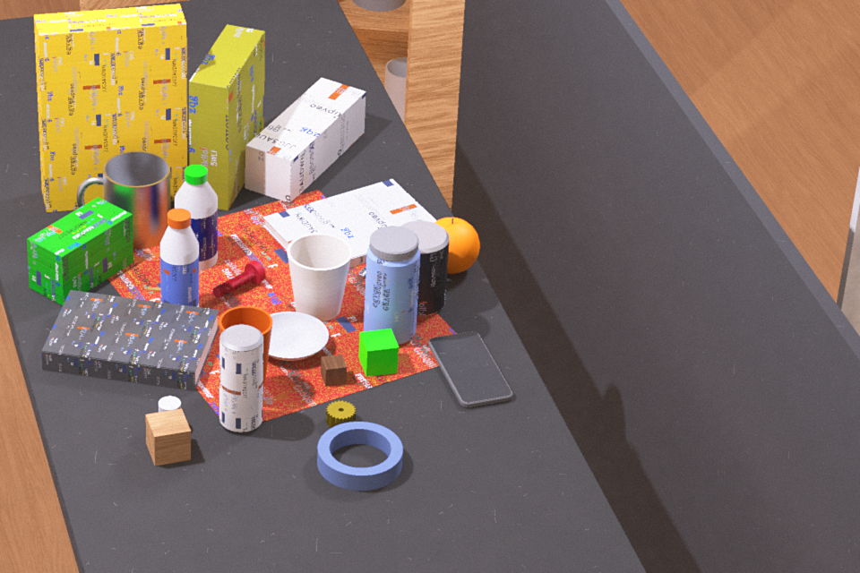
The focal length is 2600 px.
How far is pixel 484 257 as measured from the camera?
4.36m

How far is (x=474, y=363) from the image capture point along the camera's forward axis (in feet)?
11.00

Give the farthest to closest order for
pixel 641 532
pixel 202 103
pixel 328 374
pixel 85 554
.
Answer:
pixel 641 532 > pixel 202 103 > pixel 328 374 > pixel 85 554

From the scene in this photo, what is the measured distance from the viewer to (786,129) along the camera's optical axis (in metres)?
5.48

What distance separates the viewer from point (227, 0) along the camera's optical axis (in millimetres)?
4113

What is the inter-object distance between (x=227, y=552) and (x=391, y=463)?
24.1 centimetres

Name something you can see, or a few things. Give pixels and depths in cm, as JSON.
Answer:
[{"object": "can", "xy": [241, 378], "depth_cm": 317.3}, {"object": "block", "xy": [333, 370], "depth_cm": 330.0}]

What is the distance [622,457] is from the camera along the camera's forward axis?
3.81 meters

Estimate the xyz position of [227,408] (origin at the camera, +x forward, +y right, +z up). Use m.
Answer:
(3.208, -0.250, -0.151)

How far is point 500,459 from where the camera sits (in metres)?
3.21

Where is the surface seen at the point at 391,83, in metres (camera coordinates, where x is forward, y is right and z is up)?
(5.349, -0.080, 0.417)

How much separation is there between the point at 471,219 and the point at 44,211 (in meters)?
1.00

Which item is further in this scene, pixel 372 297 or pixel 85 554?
pixel 372 297

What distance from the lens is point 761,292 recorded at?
3222 mm

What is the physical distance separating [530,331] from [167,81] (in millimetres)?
892

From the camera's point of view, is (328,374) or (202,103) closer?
(328,374)

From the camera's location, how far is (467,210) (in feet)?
14.50

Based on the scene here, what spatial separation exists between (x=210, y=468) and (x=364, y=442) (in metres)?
0.20
